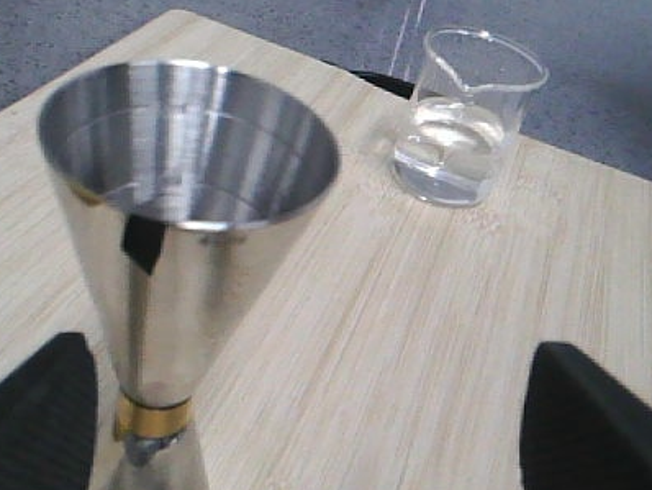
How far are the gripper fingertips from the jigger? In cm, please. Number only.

5.0

